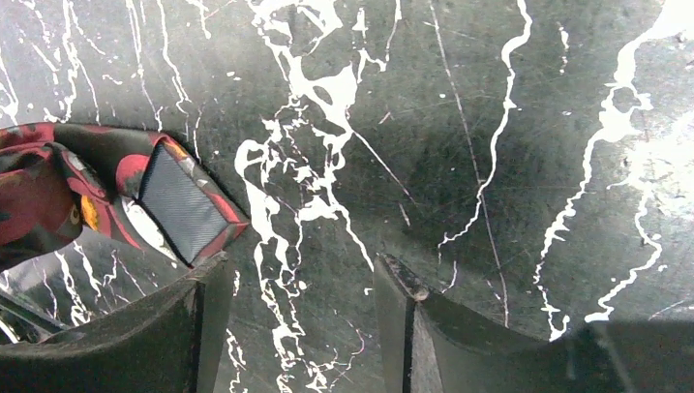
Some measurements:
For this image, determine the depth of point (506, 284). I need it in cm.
15.8

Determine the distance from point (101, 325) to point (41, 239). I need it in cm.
20.2

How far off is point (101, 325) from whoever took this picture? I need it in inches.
3.1

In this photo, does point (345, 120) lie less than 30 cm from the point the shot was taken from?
Yep.

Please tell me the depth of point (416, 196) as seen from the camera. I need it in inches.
6.3

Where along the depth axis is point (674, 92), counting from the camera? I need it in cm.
11.5

